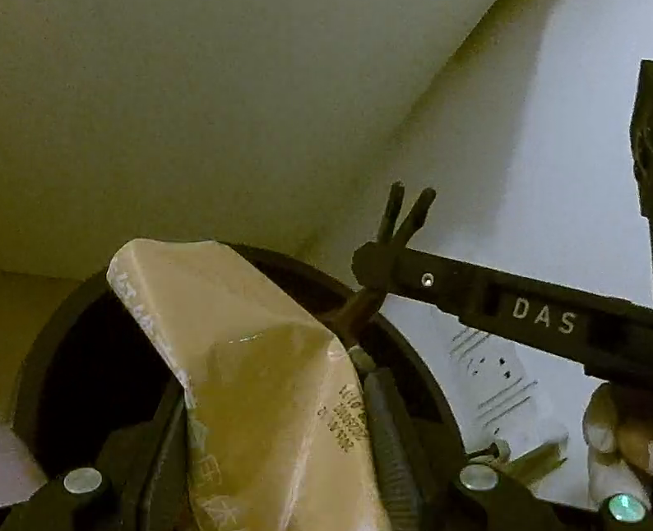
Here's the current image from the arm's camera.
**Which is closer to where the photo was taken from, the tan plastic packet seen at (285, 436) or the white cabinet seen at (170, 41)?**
the tan plastic packet

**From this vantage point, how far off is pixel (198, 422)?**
4.0 inches

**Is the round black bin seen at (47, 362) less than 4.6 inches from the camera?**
no

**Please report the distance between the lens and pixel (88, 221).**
26.8 inches

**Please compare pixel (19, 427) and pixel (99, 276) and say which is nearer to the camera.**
pixel (19, 427)

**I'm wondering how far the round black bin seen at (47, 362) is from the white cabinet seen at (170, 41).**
16.0 inches

